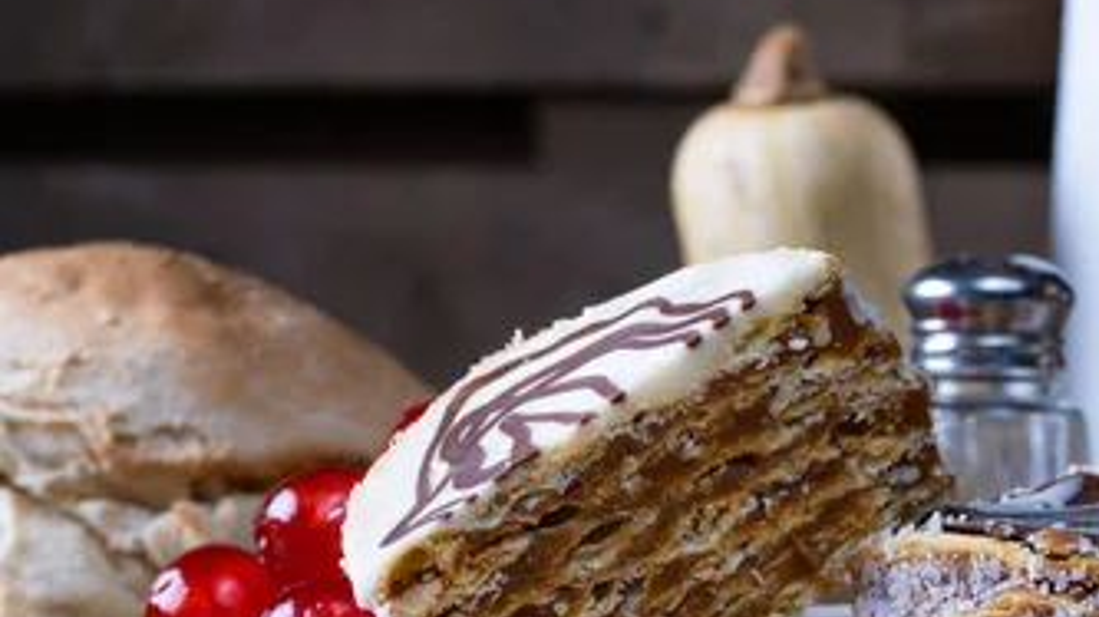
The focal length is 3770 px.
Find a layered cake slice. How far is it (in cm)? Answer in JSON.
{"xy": [628, 516], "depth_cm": 65.3}
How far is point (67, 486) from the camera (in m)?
0.793
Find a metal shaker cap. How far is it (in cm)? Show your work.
Pixel: (988, 318)
Edge pixels: (909, 315), (1070, 311)
Apparent size = √((1070 − 909)² + (315 − 311)²) = 161 px
True size ≈ 3.4 cm
Depth = focal length × true size / apparent size = 3770 × 3.4 / 161 = 79.6 cm
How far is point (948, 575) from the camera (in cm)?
64.6
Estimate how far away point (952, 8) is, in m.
1.182
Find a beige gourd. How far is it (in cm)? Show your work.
Pixel: (803, 176)
Edge pixels: (704, 113), (925, 262)
Apparent size = √((925 − 704)² + (262 − 113)²) = 267 px
True size ≈ 6.6 cm
Depth = focal length × true size / apparent size = 3770 × 6.6 / 267 = 93.2 cm
